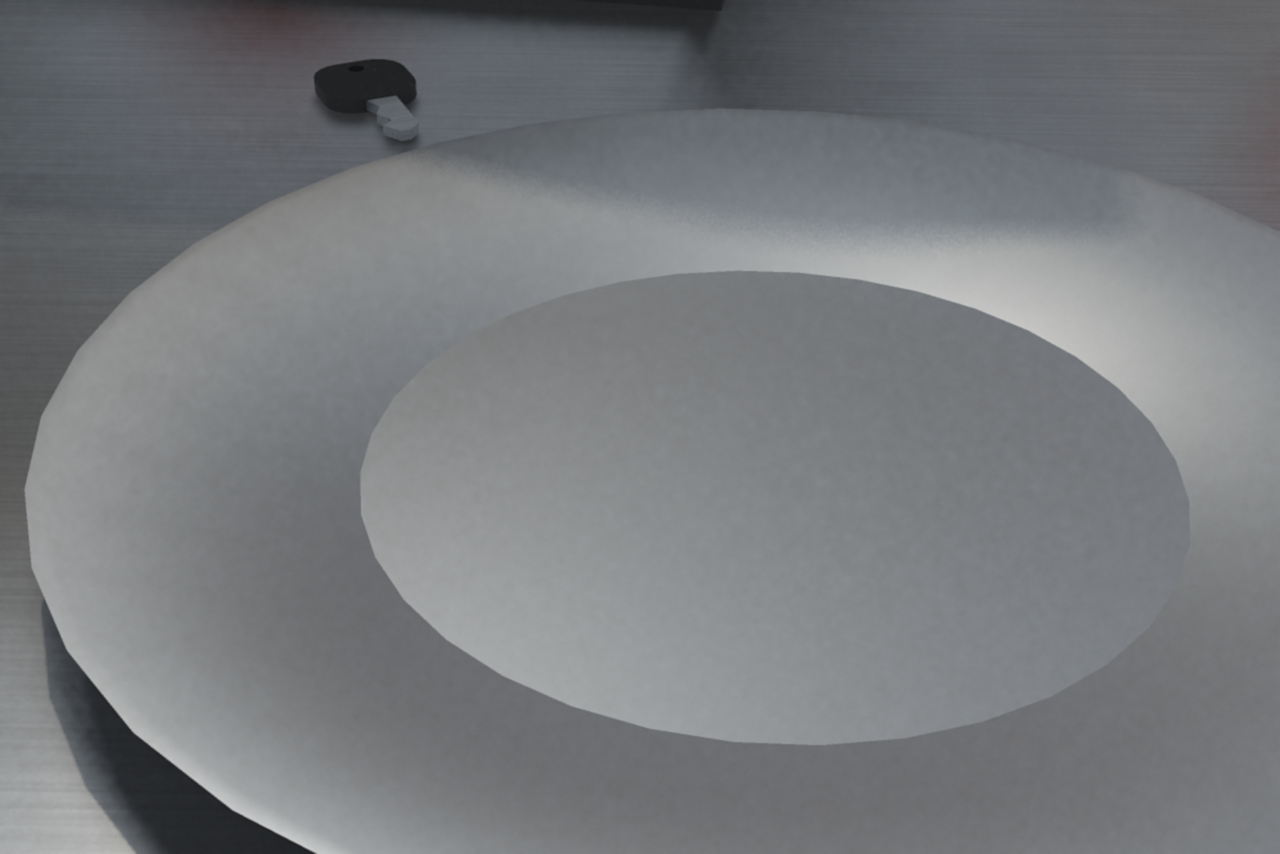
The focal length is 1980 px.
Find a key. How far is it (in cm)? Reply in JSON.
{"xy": [371, 93], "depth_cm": 47.5}
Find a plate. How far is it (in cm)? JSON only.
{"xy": [694, 499], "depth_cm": 33.3}
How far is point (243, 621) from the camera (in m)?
0.29
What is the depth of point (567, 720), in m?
0.28
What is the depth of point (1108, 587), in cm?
31.4
